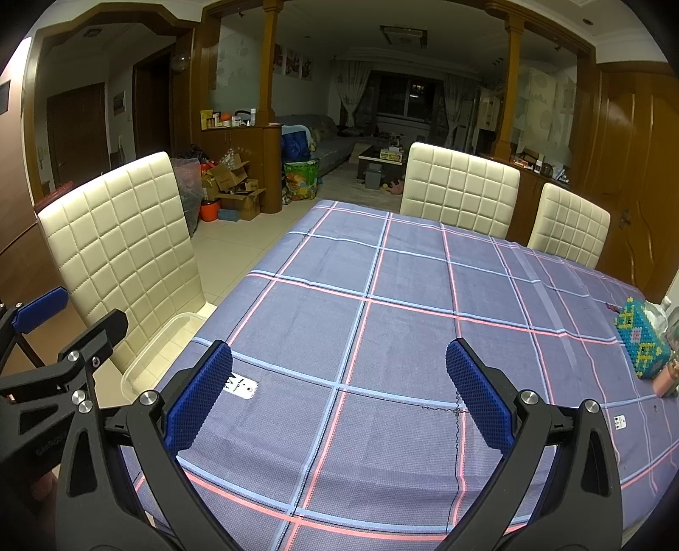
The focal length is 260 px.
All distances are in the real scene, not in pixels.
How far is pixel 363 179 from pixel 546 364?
11.441 feet

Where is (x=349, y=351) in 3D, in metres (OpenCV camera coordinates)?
(0.014, 0.104, 0.332)

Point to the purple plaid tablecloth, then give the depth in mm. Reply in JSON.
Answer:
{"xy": [403, 331], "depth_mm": 366}

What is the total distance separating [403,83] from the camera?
15.209 feet

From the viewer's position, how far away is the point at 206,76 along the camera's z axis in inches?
73.02

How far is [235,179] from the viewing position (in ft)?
7.063

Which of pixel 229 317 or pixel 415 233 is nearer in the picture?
pixel 229 317

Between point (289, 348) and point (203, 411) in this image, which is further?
point (289, 348)

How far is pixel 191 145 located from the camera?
2.134 m

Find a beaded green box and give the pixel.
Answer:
(641, 339)

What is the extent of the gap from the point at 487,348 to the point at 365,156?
11.161ft

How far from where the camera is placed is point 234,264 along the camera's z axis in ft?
5.846

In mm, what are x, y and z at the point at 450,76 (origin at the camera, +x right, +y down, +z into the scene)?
(2388, -4186, 4042)

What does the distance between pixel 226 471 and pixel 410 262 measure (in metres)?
0.472

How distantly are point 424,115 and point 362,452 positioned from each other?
20.786 feet

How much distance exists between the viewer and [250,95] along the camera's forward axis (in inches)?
81.72

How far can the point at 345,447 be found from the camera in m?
0.224

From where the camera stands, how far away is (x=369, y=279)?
1.517 ft

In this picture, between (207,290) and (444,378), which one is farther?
(207,290)
